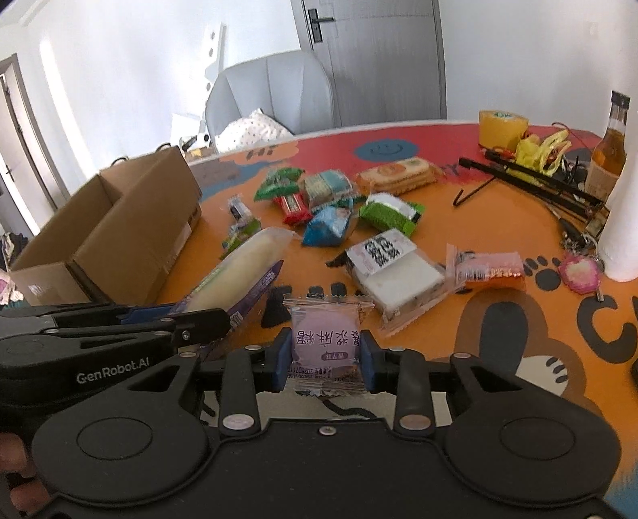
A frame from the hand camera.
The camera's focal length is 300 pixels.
For my depth test, please say which of the small purple mochi packet at pixel (325,339) and the pink-orange bar at pixel (490,269) is the farther object.
Answer: The pink-orange bar.
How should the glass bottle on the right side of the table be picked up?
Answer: Grip it firmly but gently around the body and keep it upright, since glass can break if it is dropped or squeezed too hard.
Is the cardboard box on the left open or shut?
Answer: The cardboard box is open.
Is the point at (319,167) in front of the point at (527,245), as seen from the camera?
Answer: No.
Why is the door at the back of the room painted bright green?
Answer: The door at the back isn't green; it is grey.
how far away is the point at (139,290) from the camera in this shot
Round it.
Answer: 9 inches.
What's the camera depth reading for the white cake pack at pixel (394,266)? Round it.
Answer: 8 inches.
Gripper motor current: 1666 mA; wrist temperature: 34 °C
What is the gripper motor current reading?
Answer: The gripper motor current is 1666 mA.
